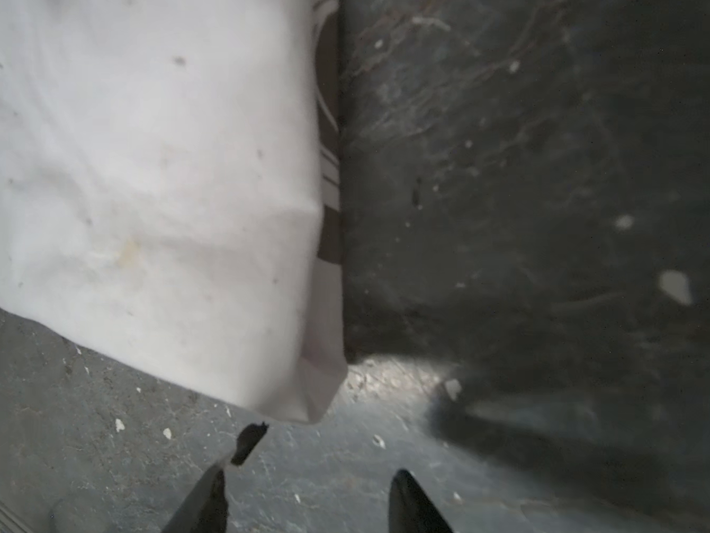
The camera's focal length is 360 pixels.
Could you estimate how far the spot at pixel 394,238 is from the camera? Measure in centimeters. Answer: The z-distance from the camera to the spot at pixel 394,238 is 10 cm.
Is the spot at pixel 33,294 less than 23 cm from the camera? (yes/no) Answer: Yes
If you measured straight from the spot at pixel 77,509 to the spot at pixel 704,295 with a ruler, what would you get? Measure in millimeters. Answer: Measured point to point, the spot at pixel 77,509 and the spot at pixel 704,295 are 424 mm apart.
